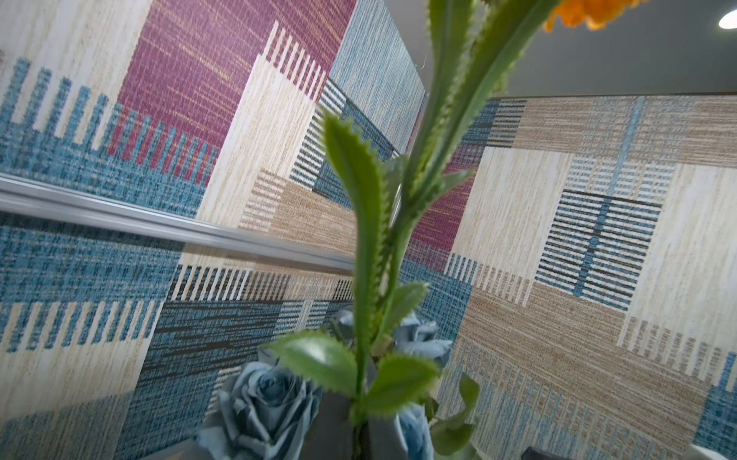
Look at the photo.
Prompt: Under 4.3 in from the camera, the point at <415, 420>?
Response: No.

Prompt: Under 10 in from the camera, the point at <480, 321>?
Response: No.

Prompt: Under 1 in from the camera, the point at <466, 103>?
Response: No.

